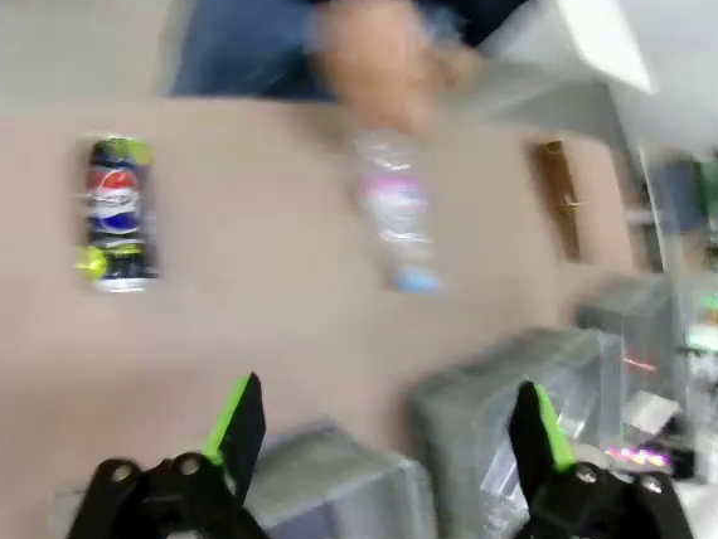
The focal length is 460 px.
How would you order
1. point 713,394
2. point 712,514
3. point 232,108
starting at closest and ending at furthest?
1. point 232,108
2. point 712,514
3. point 713,394

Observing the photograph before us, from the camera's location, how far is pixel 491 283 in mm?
550

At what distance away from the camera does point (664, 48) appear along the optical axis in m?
2.266

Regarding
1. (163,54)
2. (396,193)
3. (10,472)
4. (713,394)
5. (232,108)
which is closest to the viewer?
(10,472)

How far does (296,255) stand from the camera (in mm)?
415

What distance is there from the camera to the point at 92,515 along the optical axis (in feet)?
0.248

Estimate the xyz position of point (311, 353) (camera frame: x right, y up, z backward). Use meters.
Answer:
(-0.043, -0.076, -0.409)

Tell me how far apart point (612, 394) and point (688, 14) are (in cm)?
285.6

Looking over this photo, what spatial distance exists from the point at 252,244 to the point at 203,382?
0.412 ft

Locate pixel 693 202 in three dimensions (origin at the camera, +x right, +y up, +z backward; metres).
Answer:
(1.288, 0.268, -1.418)

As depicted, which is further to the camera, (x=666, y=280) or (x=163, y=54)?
(x=163, y=54)

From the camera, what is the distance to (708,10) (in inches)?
73.40

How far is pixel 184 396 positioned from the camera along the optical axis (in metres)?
0.343

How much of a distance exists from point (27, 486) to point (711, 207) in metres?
2.066

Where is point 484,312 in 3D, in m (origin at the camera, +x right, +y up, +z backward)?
(0.151, -0.052, -0.534)

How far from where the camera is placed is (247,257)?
0.390m

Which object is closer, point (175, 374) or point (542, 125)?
point (175, 374)

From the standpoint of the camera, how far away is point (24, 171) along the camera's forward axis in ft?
0.958

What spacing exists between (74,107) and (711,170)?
196.1cm

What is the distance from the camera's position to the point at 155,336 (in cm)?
33.8

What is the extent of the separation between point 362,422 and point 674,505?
1.210 ft

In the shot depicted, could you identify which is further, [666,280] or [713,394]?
[713,394]

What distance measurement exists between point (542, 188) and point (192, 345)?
1.759ft
